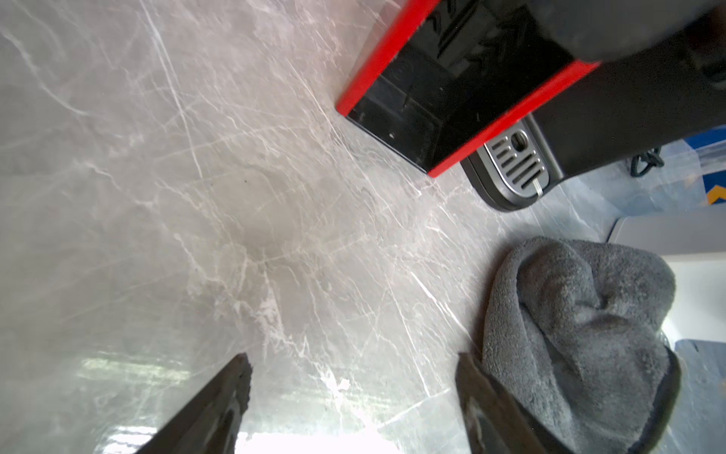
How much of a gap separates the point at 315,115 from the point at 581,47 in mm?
161

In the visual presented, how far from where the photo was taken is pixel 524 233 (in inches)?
10.84

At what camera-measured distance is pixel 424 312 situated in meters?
0.21

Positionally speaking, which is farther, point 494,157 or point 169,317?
point 494,157

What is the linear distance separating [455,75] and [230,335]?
254 millimetres

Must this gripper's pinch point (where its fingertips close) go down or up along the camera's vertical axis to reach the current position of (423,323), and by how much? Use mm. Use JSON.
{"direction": "down", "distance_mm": 25}

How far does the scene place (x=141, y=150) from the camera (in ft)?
0.50

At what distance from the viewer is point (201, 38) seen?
0.589 feet

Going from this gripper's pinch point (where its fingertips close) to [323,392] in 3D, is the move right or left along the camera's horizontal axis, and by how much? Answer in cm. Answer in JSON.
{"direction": "left", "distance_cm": 2.2}

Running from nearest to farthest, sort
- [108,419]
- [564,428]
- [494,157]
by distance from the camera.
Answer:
[108,419] → [564,428] → [494,157]

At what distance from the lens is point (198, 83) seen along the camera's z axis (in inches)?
6.80

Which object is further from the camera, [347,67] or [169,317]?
[347,67]

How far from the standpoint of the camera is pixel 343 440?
165 mm

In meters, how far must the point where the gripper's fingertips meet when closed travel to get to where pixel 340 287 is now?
0.09

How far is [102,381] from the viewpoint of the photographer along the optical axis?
0.13 m

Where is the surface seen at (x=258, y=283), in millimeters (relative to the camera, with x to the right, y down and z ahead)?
(-63, 36, 163)

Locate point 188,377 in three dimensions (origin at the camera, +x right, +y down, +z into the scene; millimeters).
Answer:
(-93, 80, 141)

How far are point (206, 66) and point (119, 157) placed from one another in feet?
0.26

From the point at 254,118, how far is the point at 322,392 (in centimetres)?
18.2

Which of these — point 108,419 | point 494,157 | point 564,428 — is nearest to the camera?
point 108,419

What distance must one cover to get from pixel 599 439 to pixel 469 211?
0.19m

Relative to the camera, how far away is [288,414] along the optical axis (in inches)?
6.13

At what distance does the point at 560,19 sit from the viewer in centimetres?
8.9

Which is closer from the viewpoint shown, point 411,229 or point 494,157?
point 411,229

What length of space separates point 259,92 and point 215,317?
0.488 ft

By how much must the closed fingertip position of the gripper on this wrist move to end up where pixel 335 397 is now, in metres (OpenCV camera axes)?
(-0.013, 0.058, 0.073)

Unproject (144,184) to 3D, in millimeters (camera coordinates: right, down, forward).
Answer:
(-125, -22, 150)
